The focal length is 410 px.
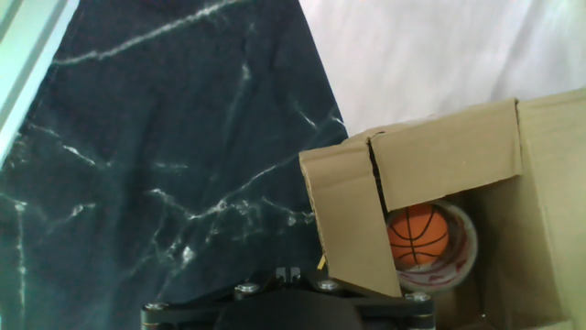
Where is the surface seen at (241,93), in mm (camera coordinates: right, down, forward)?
(-56, -69, 420)

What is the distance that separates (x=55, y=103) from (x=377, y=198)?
1.094 feet

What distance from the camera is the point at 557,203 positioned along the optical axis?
0.928 feet

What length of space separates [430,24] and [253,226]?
0.28m

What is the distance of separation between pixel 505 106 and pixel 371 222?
12.5cm

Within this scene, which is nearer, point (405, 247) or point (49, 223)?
point (405, 247)

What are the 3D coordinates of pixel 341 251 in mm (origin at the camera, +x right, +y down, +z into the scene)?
(28, 57, 262)

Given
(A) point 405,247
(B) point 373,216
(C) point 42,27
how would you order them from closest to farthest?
1. (B) point 373,216
2. (A) point 405,247
3. (C) point 42,27

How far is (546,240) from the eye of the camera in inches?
11.39

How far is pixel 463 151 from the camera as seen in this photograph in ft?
0.96

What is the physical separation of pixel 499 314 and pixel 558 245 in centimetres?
13.2

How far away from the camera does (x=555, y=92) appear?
17.07 inches

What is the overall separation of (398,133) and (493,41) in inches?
8.80

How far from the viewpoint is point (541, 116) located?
282 millimetres

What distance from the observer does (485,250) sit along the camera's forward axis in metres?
0.39

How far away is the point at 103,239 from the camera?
0.41 m

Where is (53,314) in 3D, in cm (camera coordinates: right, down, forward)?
(-24.1, 15.2, 41.2)

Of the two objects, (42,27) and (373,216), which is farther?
(42,27)

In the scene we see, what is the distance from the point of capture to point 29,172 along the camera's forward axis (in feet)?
1.35

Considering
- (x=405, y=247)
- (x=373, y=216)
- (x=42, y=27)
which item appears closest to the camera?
(x=373, y=216)

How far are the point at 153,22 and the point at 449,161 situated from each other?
31.3 cm

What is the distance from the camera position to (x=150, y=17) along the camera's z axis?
41.7 centimetres
